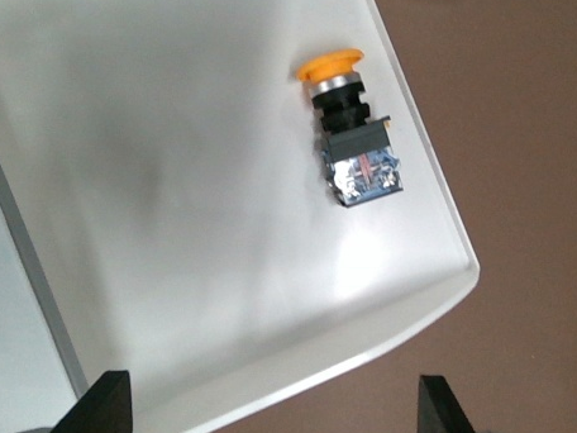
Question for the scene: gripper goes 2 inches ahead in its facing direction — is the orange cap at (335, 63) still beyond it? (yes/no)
yes
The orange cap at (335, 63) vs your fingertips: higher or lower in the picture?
higher
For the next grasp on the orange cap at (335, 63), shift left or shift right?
right
